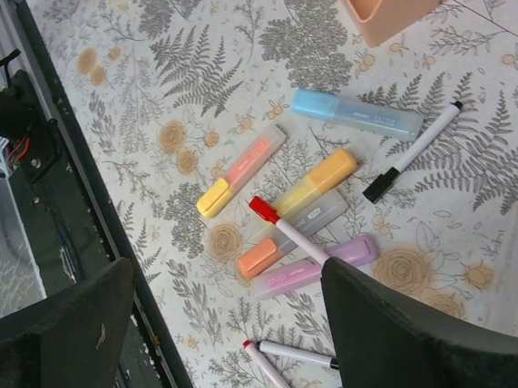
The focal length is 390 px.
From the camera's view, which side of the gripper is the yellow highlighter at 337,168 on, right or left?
right
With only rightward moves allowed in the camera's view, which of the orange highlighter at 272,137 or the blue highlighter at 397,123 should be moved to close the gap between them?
the orange highlighter
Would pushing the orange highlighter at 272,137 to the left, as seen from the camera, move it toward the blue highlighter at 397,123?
no
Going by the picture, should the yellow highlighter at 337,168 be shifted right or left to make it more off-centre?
right
